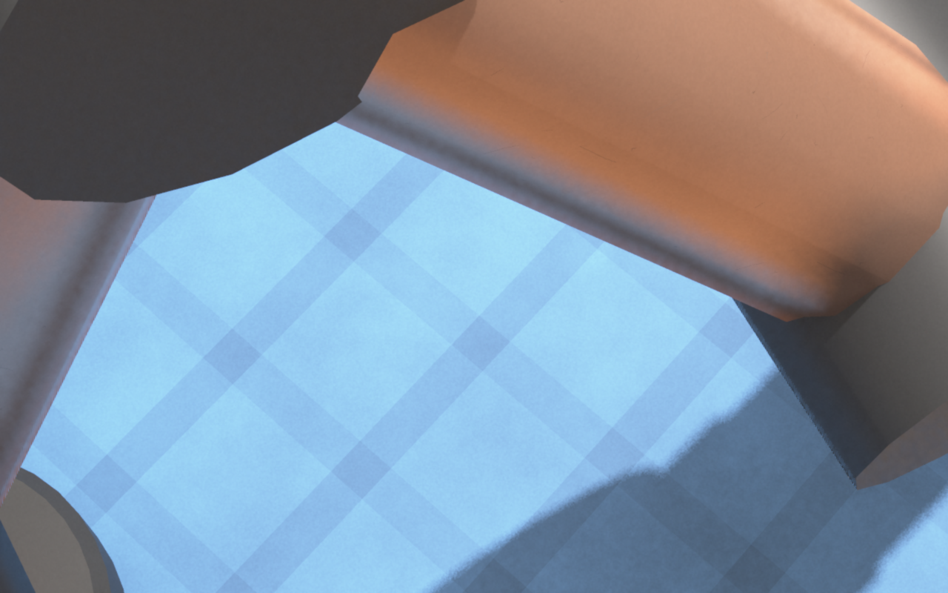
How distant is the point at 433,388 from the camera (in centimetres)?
57.0

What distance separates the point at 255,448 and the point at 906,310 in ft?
0.86

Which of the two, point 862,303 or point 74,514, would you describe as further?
point 74,514

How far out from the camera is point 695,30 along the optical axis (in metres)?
0.29

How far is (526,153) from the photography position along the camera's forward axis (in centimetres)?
29.4

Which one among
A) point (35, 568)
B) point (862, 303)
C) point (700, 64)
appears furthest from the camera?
point (35, 568)

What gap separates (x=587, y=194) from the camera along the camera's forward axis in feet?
1.01

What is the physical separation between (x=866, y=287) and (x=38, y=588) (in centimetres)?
26.3

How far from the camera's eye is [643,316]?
22.74 inches

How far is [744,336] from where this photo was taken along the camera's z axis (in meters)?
0.57

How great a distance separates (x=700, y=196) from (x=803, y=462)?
0.26 meters

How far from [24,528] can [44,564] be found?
0.039 ft

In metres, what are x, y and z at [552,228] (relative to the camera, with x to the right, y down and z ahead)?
(0.024, -0.021, 0.588)

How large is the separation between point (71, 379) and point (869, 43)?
31.3 centimetres

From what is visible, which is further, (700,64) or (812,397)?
(812,397)

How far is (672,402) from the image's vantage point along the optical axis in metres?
0.57

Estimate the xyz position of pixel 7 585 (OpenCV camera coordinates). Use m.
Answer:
(-0.103, 0.064, 0.420)

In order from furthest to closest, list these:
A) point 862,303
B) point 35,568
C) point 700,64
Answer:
point 35,568, point 862,303, point 700,64

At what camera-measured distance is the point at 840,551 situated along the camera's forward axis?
0.55 metres

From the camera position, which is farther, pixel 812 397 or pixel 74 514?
pixel 74 514

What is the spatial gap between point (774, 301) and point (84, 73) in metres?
0.16

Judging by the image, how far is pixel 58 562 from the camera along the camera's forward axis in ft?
1.69

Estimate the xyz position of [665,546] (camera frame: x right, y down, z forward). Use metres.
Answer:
(0.056, 0.073, 0.553)
